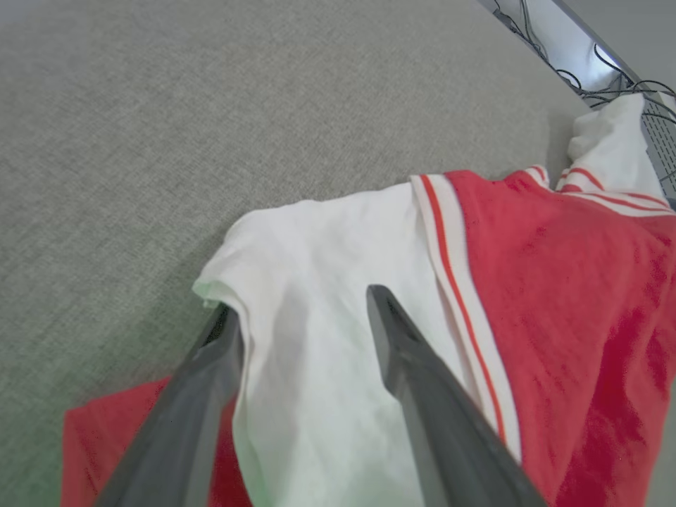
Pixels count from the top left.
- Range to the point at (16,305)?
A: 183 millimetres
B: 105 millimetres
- B
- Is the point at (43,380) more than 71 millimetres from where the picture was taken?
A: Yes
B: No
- A
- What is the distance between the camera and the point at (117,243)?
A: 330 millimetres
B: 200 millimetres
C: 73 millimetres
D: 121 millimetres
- D
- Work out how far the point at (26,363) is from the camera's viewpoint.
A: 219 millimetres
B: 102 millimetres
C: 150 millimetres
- B
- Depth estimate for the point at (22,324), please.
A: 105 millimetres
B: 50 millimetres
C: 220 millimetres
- A
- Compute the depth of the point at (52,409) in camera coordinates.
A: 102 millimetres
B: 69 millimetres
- A
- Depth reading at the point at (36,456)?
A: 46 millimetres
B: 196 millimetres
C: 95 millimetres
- C
